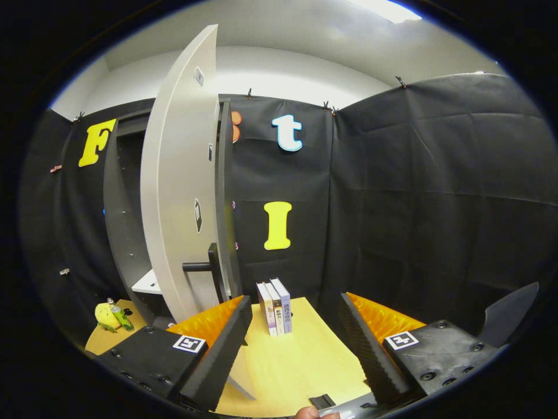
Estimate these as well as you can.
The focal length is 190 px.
Question: Tell me the distance between the camera and the books at (276,307). Use millimeters. No need to be exact. Leave out the unit.
Answer: 628

Question: Depth to pixel (442,213), please. Use millimeters. No need to be exact. Leave out the unit.
Answer: 520

Question: Pixel (303,213) is how far from the camera (millimeters)? No need to be exact. Leave out the unit.
Answer: 1079

